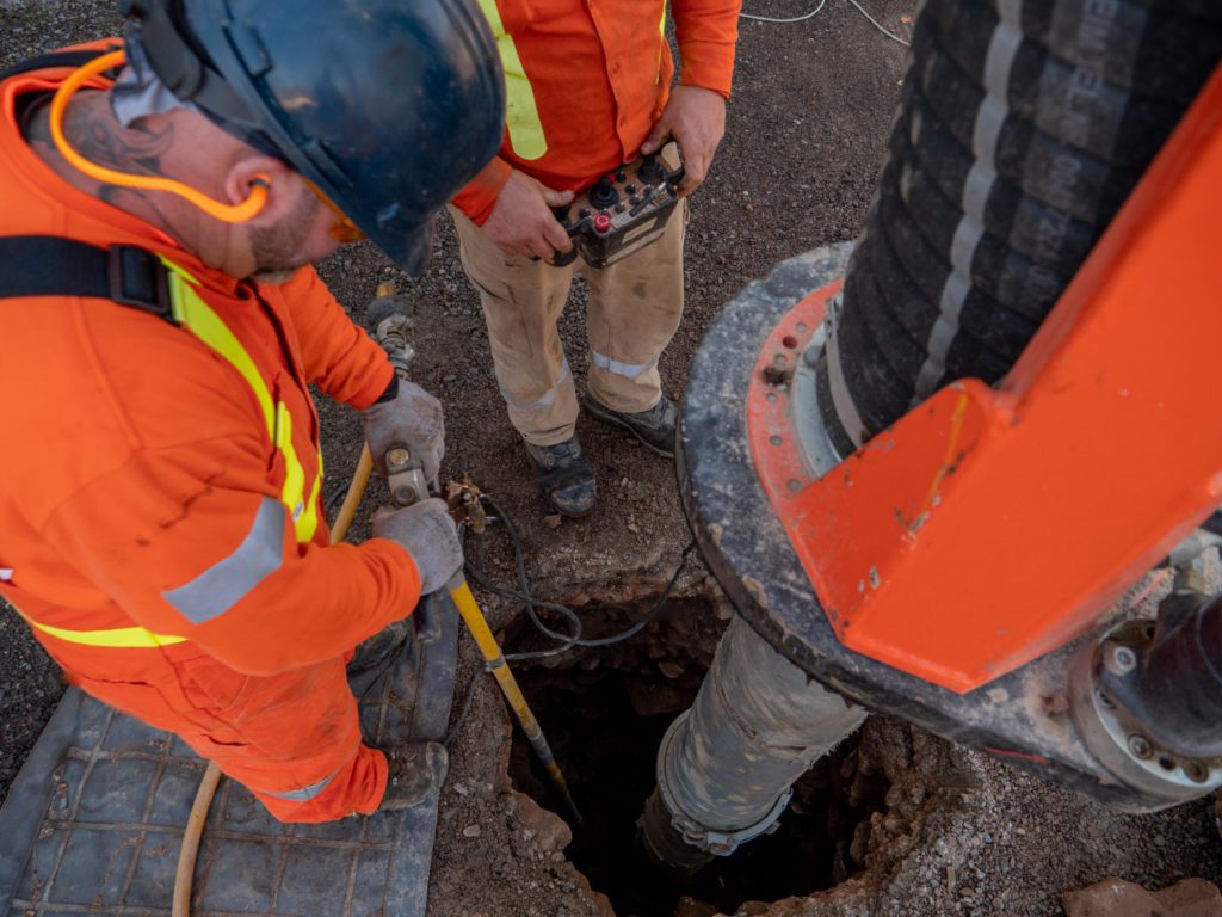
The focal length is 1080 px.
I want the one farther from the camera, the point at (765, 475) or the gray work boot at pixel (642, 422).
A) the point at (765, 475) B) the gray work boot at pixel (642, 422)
B
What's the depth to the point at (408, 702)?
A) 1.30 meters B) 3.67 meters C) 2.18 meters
C
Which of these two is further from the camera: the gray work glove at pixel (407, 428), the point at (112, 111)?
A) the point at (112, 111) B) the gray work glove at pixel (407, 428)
B
